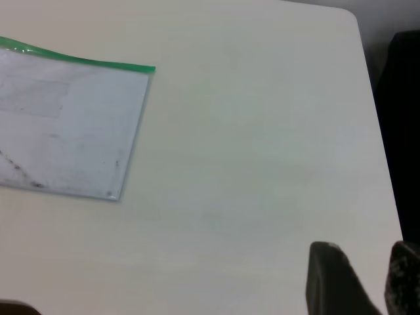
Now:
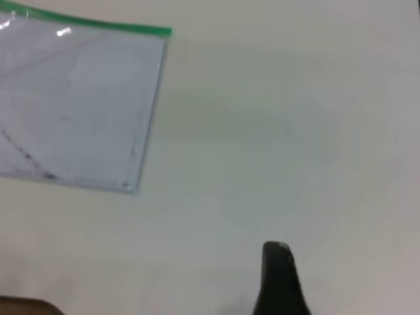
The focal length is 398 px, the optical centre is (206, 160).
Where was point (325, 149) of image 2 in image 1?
[292, 166]
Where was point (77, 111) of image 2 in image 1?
[66, 131]
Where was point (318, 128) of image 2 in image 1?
[285, 149]
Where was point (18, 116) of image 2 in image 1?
[11, 133]
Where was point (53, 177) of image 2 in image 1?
[40, 186]
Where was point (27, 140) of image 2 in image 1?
[17, 153]
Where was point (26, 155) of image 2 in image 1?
[16, 166]
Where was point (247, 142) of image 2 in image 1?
[223, 159]
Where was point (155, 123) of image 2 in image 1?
[138, 142]
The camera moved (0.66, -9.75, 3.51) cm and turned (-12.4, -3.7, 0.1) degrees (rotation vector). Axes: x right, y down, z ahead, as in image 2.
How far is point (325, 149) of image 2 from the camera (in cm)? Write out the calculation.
Same point in image 1: (292, 166)
Lens distortion: small
Corrected for the turn = (292, 166) rotated by (12.4, 3.7, -0.1) degrees = (321, 78)
Shift in y = 78 − 149 = -71 px
Pixels from centre = 78 − 160 = -82 px
Depth = (focal length × move down − pixels from centre × move ahead) ÷ shift = (398 × (-9.75) − (-82) × 3.51) ÷ (-71) = (-3880.5 − (-287.82)) ÷ (-71) = -3592.68 ÷ (-71) = 50.6 cm
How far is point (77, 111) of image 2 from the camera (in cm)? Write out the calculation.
Same point in image 1: (66, 131)
Lens distortion: small
Corrected for the turn = (66, 131) rotated by (12.4, 3.7, -0.1) degrees = (89, 43)
Shift in y = 43 − 111 = -68 px
Pixels from centre = 43 − 160 = -117 px
Depth = (focal length × move down − pixels from centre × move ahead) ÷ shift = (398 × (-9.75) − (-117) × 3.51) ÷ (-68) = (-3880.5 − (-410.67)) ÷ (-68) = -3469.83 ÷ (-68) = 51.0 cm
